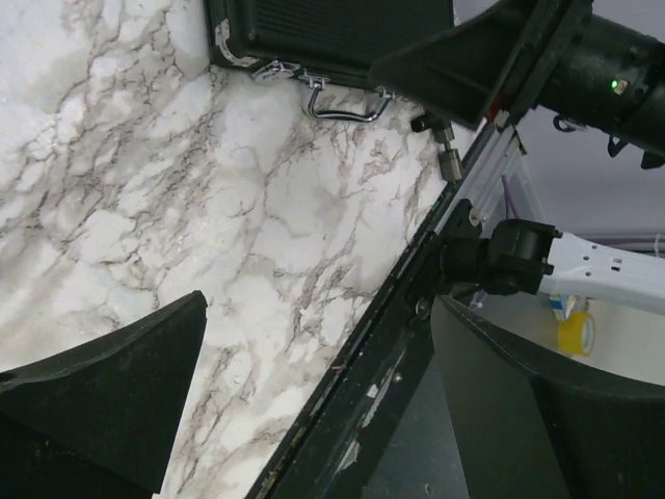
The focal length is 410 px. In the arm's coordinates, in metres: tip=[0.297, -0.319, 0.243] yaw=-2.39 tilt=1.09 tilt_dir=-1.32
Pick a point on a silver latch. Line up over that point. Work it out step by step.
Silver latch: pixel (277, 72)
Where the gripper would land: (134, 282)
Error right in the image ≈ 0.100 m
Error up in the image ≈ 0.179 m
Image right, in the arm's axes = (cos(yaw), sin(yaw)) = (cos(-2.39), sin(-2.39)) = (-0.731, -0.683)
Image up, in the arm's axes = (-sin(yaw), cos(yaw)) = (0.683, -0.731)
Move = error right × image right + error up × image up = 0.100 × (-0.731, -0.683) + 0.179 × (0.683, -0.731) = (0.049, -0.199) m
Target = tip + move = (0.297, -0.319) + (0.049, -0.199) = (0.346, -0.518) m
Length of the move = √(0.049² + (-0.199)²) = 0.205 m
Lined up before moving (within 0.02 m)? 0.205 ≥ 0.02, so no
